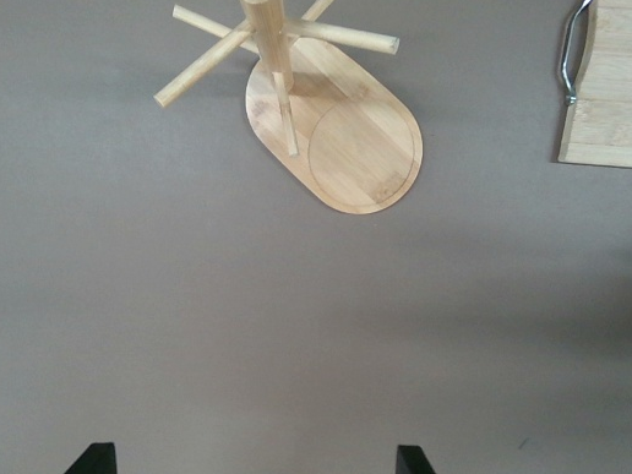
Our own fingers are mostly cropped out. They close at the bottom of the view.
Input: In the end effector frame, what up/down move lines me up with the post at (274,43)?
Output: up: 0.221 m
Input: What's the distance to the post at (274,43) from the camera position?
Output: 0.329 m
